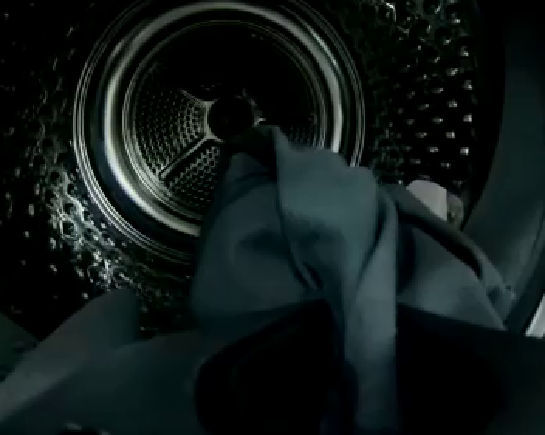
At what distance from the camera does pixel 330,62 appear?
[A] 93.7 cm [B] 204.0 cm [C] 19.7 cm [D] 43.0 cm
[D]

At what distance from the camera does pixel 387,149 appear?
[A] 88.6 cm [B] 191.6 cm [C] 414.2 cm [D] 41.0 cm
[D]

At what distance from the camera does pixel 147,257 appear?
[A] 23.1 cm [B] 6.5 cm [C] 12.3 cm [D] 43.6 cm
[D]

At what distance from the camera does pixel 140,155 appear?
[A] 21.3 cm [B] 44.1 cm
[B]

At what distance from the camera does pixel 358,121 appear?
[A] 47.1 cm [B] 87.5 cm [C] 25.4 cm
[A]

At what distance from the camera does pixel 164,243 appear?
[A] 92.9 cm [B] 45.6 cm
[B]

